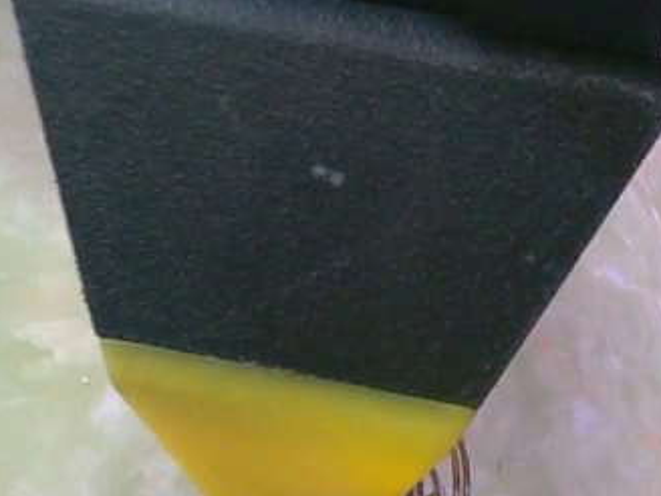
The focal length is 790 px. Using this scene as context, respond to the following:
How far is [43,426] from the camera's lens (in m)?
0.266

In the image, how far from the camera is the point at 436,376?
7.0 centimetres

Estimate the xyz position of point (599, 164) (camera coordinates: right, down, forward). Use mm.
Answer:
(23, -7, 64)

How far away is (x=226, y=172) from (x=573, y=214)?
3.0 cm

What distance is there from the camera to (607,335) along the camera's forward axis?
17.07 inches

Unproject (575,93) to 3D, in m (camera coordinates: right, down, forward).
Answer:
(0.020, -0.013, 0.064)

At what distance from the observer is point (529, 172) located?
65 mm

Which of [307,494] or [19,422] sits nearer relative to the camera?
[307,494]

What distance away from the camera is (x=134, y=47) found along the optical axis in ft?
0.225

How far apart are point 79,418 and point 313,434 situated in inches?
8.58

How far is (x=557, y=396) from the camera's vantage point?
0.394 meters

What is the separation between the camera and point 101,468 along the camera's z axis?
0.884 feet

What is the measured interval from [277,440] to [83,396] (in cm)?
21.6

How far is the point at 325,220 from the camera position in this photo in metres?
0.069

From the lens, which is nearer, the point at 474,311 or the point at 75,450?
the point at 474,311

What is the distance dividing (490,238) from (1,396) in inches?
9.22

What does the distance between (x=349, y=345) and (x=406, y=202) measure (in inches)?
0.55

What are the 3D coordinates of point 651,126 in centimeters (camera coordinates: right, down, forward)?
(2.7, -1.0, 6.3)

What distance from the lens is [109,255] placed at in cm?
7.3

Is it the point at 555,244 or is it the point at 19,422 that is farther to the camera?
the point at 19,422
